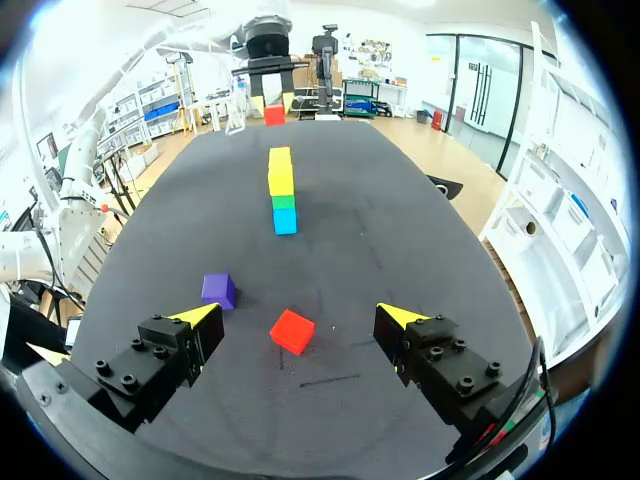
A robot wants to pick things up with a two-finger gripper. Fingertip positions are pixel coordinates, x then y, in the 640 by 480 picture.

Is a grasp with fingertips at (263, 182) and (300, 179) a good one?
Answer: Yes

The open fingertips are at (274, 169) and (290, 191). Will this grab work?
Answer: No

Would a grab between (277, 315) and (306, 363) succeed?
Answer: Yes

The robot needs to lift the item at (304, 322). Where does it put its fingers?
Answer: [[271, 324], [317, 349]]

